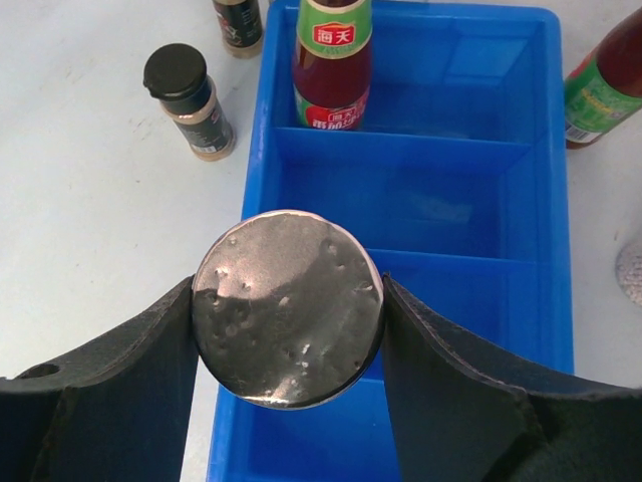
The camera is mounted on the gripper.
Which is the far one, the blue tray seen at (x=440, y=183) or the red bottle seen at (x=331, y=69)? Answer in a sentence. -> Between the blue tray seen at (x=440, y=183) and the red bottle seen at (x=331, y=69), the one lying at greater depth is the blue tray.
6 centimetres: is the knobbed black-lidded jar seen at (x=178, y=82) wider than that? (Y/N) -> N.
I want to know how far the red bottle seen at (x=331, y=69) is from the blue tray seen at (x=440, y=183). Answer in a sentence. -> Taking depth into account, the red bottle seen at (x=331, y=69) and the blue tray seen at (x=440, y=183) are 14.8 centimetres apart.
What's the depth of the knobbed black-lidded jar seen at (x=178, y=82) in this frame? Answer in a sentence. -> In this image, the depth of the knobbed black-lidded jar seen at (x=178, y=82) is roughly 27.2 centimetres.
